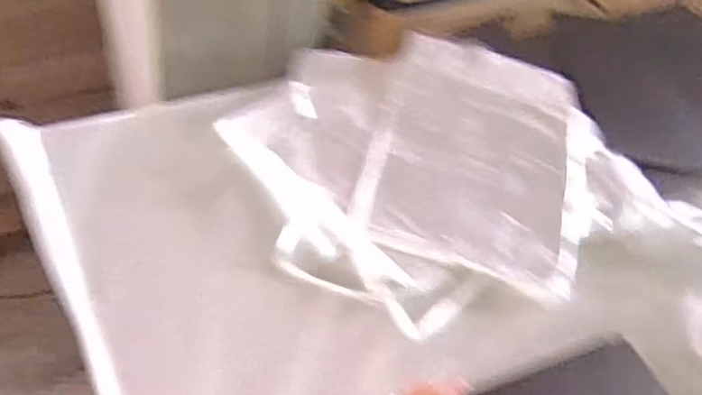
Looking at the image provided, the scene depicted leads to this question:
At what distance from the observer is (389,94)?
0.820 metres

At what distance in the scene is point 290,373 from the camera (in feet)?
2.005

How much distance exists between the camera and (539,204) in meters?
0.751

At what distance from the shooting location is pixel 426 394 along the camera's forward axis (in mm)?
549

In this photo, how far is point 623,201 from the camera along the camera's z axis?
798mm

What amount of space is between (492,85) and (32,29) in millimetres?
987

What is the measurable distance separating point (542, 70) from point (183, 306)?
23.82 inches

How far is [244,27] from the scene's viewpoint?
88.6 centimetres

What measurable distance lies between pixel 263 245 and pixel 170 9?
1.171 ft

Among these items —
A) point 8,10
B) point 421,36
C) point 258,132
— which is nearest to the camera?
point 258,132

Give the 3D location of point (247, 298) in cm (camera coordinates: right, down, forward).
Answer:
(-10.6, 10.4, 64.9)

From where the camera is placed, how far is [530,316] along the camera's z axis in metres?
0.673

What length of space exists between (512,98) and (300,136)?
30.2 centimetres

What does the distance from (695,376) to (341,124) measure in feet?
1.602

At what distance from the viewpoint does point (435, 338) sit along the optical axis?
0.648 metres

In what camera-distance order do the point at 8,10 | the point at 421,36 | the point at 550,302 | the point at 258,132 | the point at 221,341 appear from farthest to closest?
1. the point at 8,10
2. the point at 421,36
3. the point at 258,132
4. the point at 550,302
5. the point at 221,341

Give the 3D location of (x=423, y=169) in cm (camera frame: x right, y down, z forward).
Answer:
(8.6, -3.3, 74.9)

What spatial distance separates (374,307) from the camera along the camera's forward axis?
2.172 ft

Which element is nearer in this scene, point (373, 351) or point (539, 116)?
point (373, 351)

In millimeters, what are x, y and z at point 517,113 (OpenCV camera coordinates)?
(218, -110, 825)

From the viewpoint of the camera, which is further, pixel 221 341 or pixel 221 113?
pixel 221 113

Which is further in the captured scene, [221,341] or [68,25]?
[68,25]

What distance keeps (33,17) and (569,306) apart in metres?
1.201
